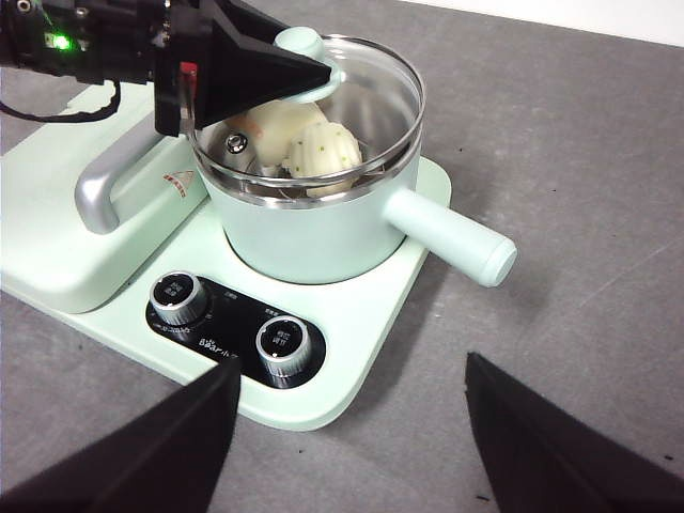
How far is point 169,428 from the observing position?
0.09m

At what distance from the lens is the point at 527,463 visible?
87 mm

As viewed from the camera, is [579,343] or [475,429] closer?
[475,429]

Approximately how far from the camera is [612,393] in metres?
0.34

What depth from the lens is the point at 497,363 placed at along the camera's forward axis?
14.29 inches

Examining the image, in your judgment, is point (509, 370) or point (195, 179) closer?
point (509, 370)

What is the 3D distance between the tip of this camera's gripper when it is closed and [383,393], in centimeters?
24.2

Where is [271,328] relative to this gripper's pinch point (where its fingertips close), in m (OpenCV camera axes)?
(-0.051, 0.017, 0.181)

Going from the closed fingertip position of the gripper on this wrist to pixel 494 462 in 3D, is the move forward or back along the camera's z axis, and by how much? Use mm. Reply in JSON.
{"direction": "back", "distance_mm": 21}

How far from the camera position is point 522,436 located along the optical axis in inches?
3.47

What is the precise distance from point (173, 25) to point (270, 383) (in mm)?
208

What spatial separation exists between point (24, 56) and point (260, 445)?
27.1 cm

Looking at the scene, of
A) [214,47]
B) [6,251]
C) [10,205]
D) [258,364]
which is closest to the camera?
[214,47]

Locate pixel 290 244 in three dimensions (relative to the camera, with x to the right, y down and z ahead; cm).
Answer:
(-3.9, -0.7, 31.3)

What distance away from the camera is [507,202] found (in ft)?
1.52

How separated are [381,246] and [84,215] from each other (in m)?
0.20

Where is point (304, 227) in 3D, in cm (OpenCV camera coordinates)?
(-2.9, -1.7, 29.7)

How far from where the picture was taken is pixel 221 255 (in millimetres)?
367

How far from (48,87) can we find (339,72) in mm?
496

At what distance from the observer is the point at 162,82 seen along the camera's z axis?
0.851 feet

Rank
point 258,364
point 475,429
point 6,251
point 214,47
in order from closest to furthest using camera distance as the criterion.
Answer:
point 475,429, point 214,47, point 258,364, point 6,251

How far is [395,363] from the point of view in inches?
14.44

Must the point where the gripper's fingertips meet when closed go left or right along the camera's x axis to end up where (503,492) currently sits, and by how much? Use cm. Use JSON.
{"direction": "right", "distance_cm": 3.0}

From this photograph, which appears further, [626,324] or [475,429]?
[626,324]

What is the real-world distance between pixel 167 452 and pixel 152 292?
0.853ft

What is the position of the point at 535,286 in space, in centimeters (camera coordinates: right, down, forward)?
(15.5, 2.7, 40.3)

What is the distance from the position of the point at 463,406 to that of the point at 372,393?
0.214 feet
